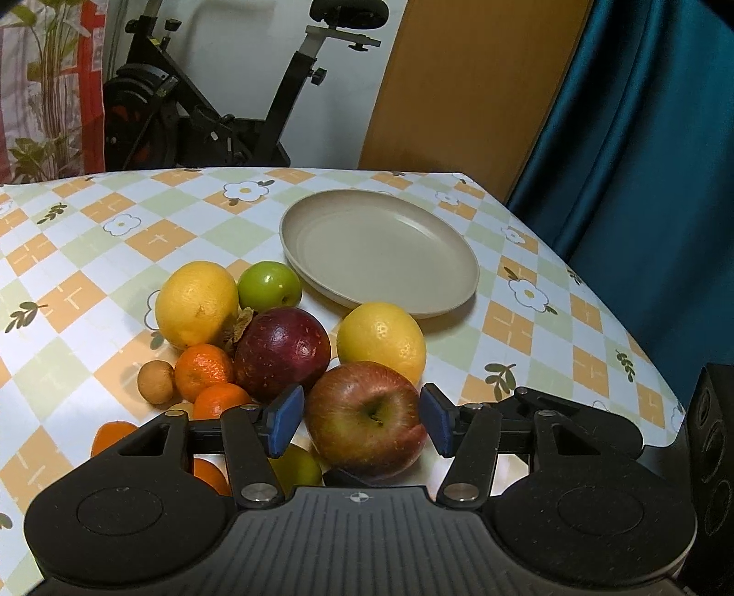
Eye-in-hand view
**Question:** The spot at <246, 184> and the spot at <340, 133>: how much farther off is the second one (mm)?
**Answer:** 732

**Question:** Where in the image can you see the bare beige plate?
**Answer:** <380, 250>

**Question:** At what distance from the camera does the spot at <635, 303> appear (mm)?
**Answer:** 400

